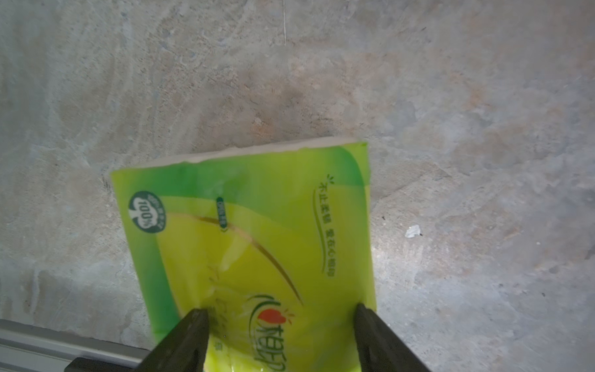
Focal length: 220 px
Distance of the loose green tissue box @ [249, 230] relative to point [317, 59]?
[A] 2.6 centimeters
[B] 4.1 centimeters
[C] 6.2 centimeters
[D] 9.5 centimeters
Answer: D
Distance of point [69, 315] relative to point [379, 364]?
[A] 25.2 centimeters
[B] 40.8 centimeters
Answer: A
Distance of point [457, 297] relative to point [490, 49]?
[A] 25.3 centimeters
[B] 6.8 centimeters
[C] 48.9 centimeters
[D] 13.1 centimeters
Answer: D
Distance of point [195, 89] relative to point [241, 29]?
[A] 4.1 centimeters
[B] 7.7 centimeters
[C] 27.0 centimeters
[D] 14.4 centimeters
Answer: A
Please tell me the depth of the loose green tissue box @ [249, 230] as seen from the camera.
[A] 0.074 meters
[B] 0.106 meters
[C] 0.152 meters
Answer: A
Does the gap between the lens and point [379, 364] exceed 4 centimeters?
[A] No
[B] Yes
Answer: B
